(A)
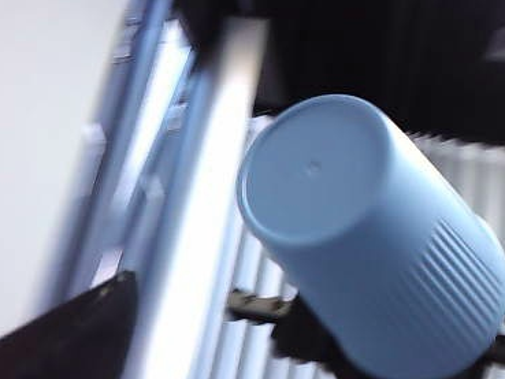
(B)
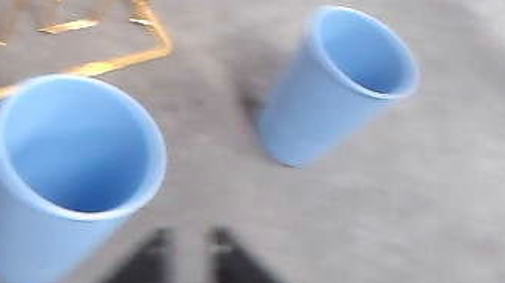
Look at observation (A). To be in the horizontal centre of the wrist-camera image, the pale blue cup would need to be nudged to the left.
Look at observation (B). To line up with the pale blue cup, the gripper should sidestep left.
